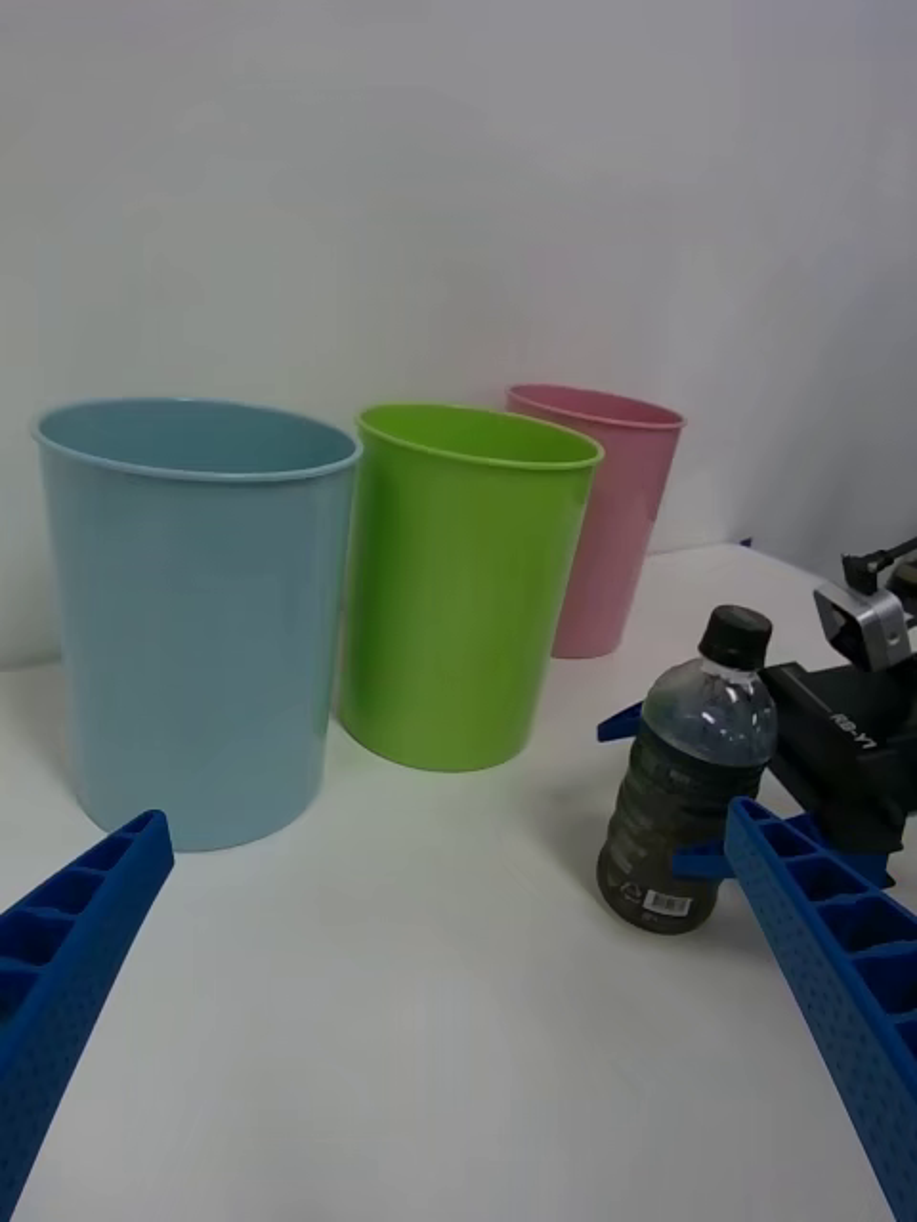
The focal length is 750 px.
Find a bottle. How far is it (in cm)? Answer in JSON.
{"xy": [686, 791], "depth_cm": 33.9}
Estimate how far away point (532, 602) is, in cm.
45.6
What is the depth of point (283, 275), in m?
0.512
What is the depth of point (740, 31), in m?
0.652
